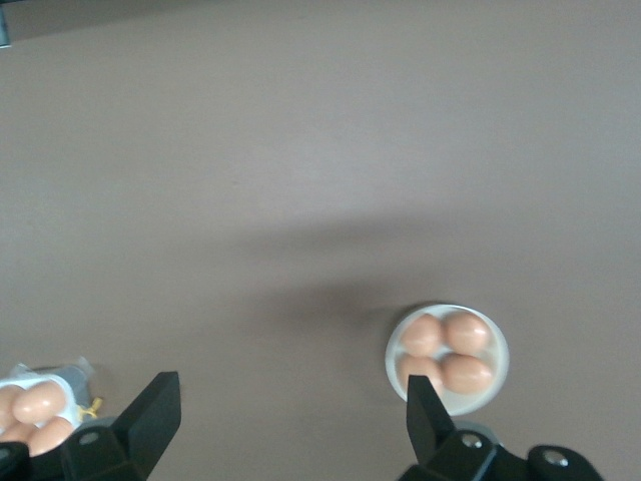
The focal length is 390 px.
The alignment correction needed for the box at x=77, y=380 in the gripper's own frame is 27.5 cm left and 13.5 cm down.
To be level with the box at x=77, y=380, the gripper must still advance 27.6 cm.
